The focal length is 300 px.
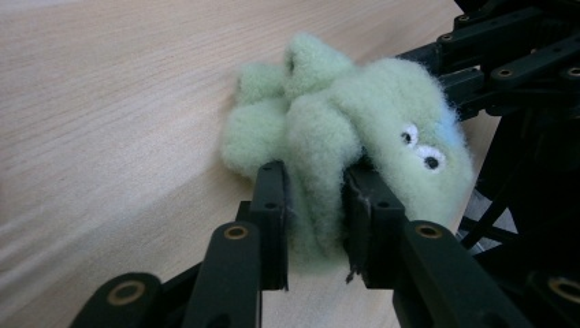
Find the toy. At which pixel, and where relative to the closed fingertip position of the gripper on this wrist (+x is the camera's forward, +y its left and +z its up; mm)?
[370,116], offset (-15, -17, 23)

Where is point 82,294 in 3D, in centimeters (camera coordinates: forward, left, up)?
(7.9, 5.6, -3.5)

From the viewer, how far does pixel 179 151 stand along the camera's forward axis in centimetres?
10.8

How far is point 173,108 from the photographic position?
0.373ft

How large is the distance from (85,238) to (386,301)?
11.4cm

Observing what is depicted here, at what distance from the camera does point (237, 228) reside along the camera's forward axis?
2.70 inches

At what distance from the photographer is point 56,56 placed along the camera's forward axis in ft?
0.328

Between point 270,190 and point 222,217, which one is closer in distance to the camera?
point 270,190

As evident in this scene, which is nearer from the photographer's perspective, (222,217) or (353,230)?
(353,230)

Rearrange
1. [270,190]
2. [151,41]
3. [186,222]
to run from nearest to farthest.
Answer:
[270,190]
[186,222]
[151,41]

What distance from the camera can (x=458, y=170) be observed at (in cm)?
9.8

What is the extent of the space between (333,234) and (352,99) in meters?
0.043

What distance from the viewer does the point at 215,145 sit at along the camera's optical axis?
11.6 cm

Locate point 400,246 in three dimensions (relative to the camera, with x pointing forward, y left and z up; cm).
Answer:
(7.0, -2.6, -2.0)

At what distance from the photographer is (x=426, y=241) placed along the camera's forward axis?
6.4 centimetres

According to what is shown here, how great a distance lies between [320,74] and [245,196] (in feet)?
0.173

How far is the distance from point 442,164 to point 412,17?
20.8 centimetres

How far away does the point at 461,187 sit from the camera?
9.7cm
